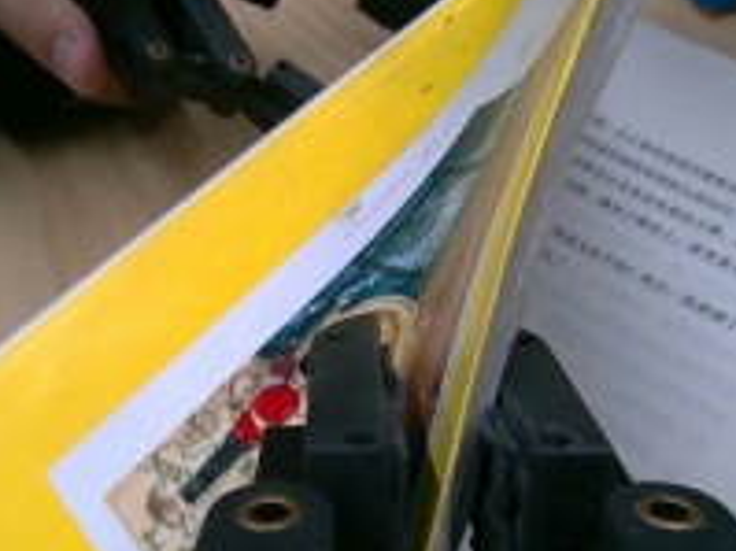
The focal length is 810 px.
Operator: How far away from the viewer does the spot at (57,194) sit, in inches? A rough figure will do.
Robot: Close to 12in.
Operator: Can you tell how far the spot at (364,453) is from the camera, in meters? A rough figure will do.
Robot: The camera is 0.07m from the spot at (364,453).
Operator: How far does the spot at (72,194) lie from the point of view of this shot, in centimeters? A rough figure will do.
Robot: 31cm.
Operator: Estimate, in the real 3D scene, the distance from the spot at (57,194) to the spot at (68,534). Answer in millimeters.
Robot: approx 204mm
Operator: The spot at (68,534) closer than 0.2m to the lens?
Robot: Yes
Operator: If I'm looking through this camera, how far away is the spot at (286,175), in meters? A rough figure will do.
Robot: Looks like 0.19m.
